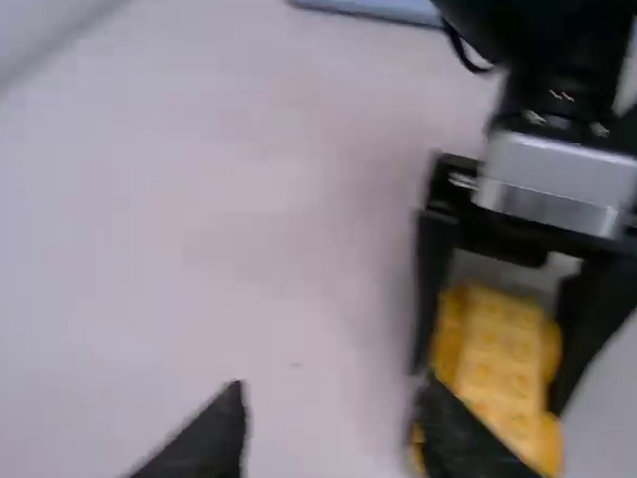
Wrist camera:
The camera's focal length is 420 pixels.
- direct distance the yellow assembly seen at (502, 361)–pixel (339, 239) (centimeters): 13
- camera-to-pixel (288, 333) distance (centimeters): 24
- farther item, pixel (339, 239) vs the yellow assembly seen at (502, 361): pixel (339, 239)
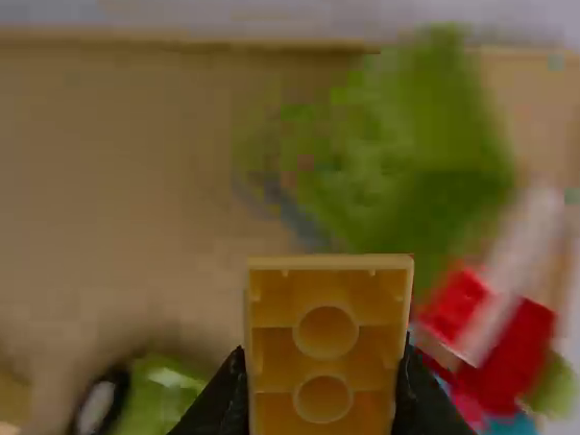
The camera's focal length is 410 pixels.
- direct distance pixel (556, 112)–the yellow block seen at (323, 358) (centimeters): 18
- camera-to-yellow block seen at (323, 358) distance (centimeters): 8
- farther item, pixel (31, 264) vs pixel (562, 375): pixel (562, 375)
